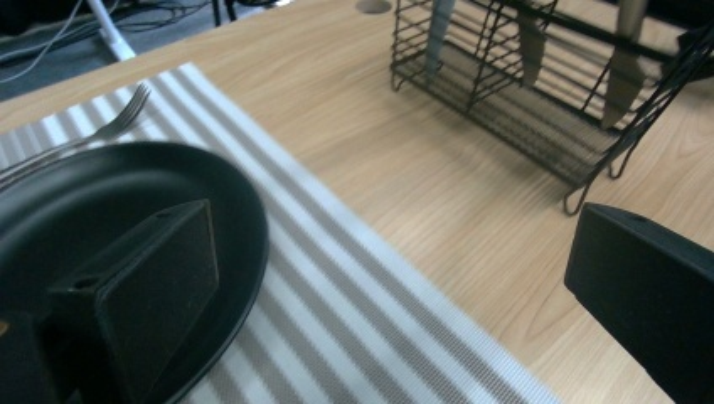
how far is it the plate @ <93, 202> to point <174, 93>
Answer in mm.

153 mm.

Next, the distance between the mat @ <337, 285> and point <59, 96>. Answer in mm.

356 mm.

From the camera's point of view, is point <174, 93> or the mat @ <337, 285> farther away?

Point <174, 93>.

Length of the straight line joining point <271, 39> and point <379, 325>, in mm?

363 mm.

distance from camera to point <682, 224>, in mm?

269 mm.

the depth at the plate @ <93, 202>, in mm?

265 mm.

